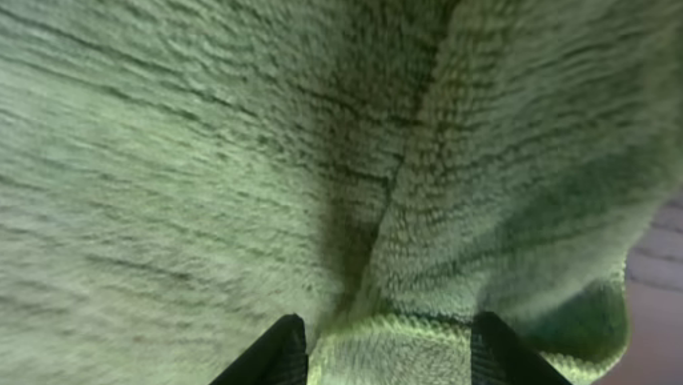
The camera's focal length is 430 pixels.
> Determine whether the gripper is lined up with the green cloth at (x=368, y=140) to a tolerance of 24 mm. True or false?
False.
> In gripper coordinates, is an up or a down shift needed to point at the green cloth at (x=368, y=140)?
Up.
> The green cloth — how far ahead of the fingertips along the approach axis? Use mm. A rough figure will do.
Approximately 13 mm.
